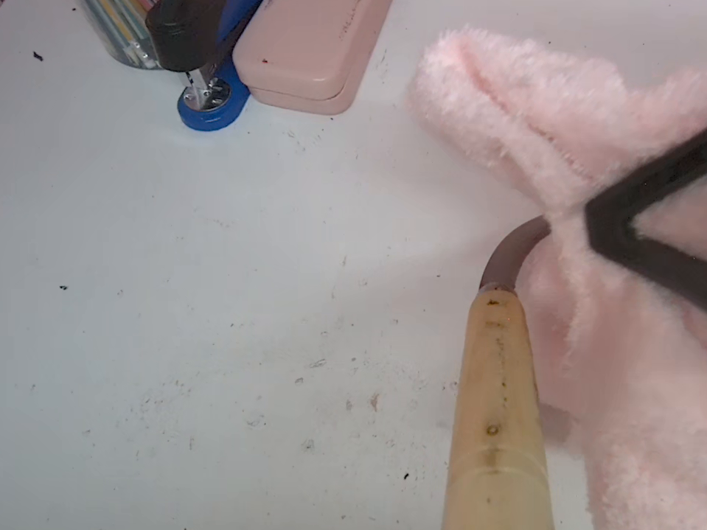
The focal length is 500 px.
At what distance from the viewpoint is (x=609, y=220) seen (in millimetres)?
133

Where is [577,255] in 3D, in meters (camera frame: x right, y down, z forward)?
(0.069, -0.003, 0.143)

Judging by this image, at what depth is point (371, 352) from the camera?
10.20 inches

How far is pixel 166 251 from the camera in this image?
1.021 ft

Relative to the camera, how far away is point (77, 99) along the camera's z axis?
1.256ft

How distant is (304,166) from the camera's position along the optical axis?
1.076 ft

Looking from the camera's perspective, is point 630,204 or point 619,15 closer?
point 630,204

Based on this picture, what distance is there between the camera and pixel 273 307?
0.927 ft

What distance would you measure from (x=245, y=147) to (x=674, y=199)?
0.274 m

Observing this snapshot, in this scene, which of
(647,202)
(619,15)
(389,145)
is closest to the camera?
(647,202)

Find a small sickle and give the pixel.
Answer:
(497,447)

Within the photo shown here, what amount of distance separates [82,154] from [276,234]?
13.3 centimetres

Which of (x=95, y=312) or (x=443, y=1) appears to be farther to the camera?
(x=443, y=1)

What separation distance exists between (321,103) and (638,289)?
0.245 meters

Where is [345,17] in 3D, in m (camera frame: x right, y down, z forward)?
(-0.001, -0.151, 0.349)

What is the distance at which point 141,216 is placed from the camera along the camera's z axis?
0.327 meters

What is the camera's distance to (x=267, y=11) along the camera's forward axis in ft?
1.166

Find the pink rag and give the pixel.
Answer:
(682, 461)

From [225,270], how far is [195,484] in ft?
0.345
